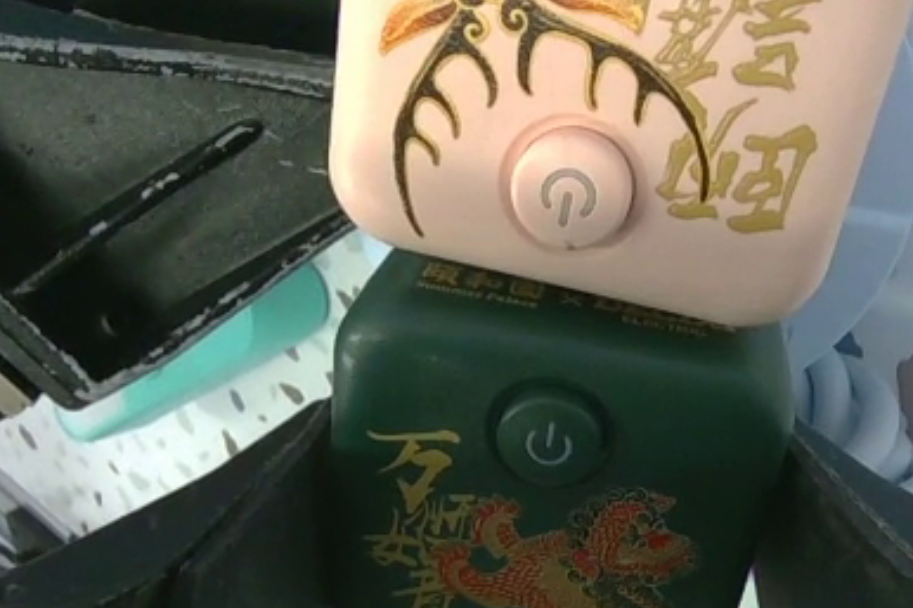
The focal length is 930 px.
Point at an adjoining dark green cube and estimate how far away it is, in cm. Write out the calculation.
Location: (467, 524)
Opposite edges: (329, 438), (761, 521)
Size in the image = sqrt((761 - 329)^2 + (521 - 438)^2) = 440 px
True size ≈ 5.5 cm
Distance = focal length * true size / size in the image = 930 * 5.5 / 440 = 11.6 cm
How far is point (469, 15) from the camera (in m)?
0.093
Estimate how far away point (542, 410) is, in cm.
10.8
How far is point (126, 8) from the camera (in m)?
0.179
